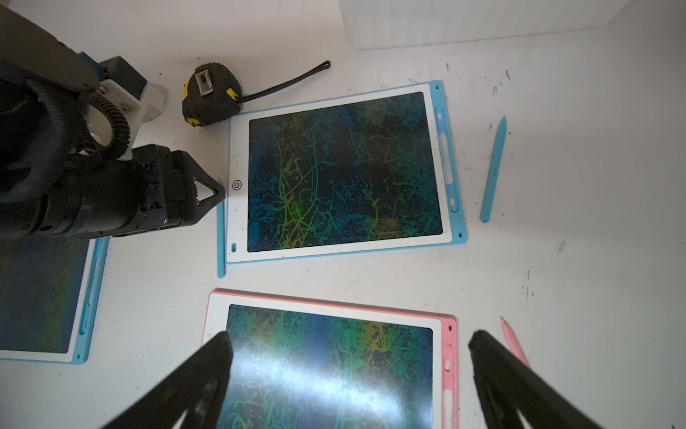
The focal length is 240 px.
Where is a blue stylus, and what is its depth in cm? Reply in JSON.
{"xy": [494, 170], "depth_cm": 26.7}
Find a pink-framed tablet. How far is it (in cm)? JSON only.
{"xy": [332, 364], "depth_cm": 25.4}
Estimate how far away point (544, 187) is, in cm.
25.8
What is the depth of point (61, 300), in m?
0.31
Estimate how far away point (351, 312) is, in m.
0.26
